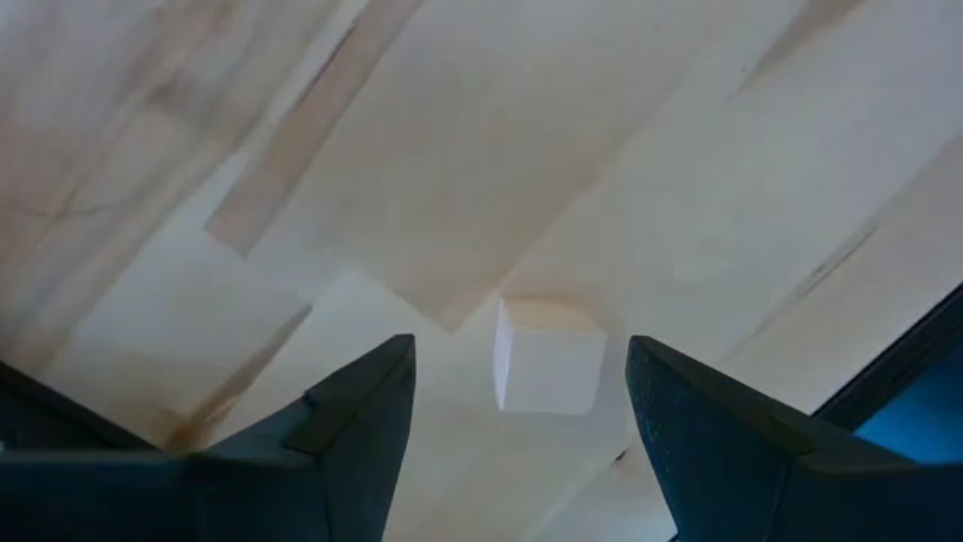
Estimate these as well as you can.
Determine the left-right offset of the block at (549, 337) from the fingertips.
0.3 inches right
What depth would a depth sensor at the camera report for the block at (549, 337)?
5.5 inches
